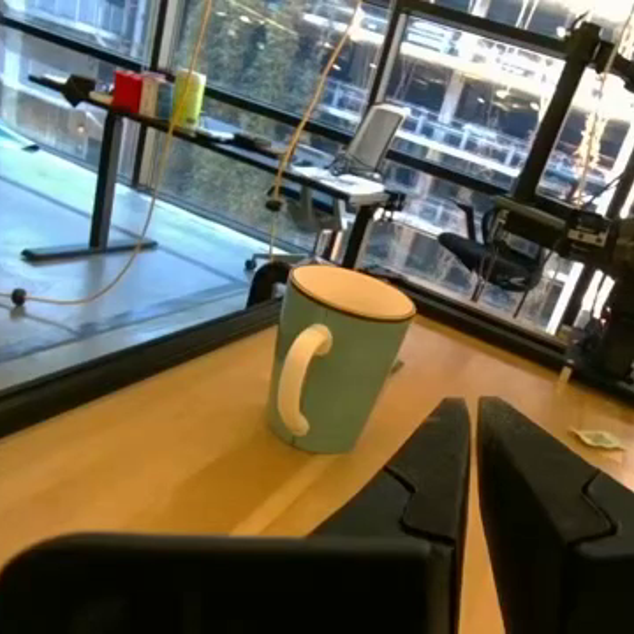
Q1. how wide would u say the cup at [346, 310] is
A1. 8.2 cm.

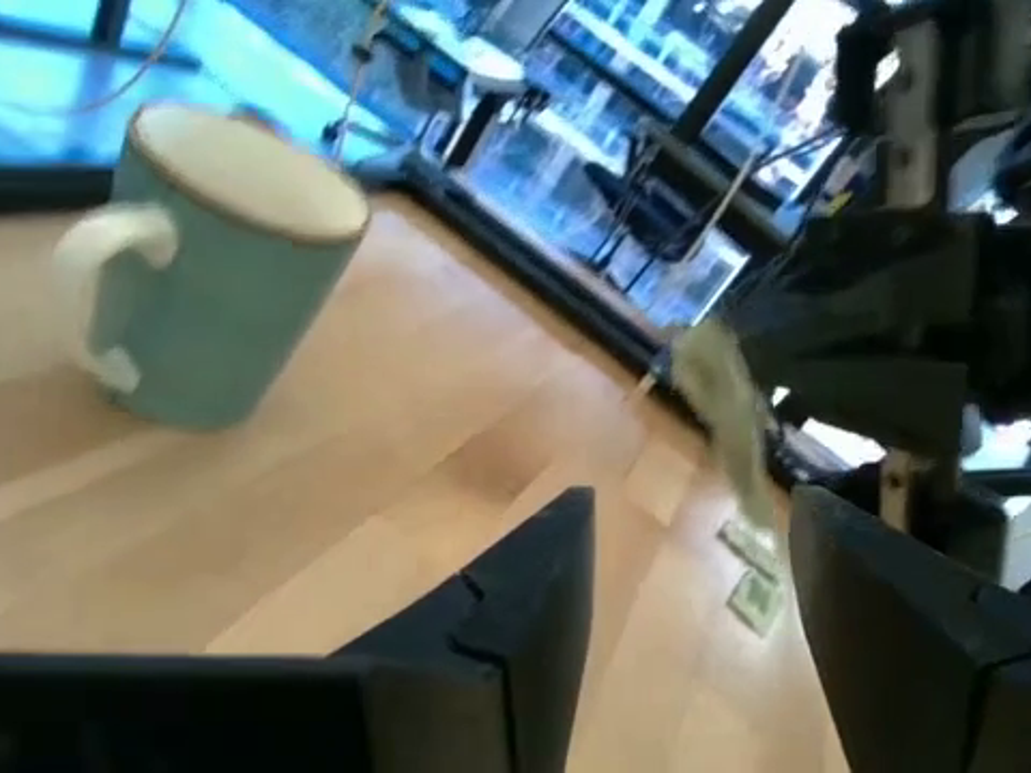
Q2. how wide would u say the mug is
A2. 9.1 cm.

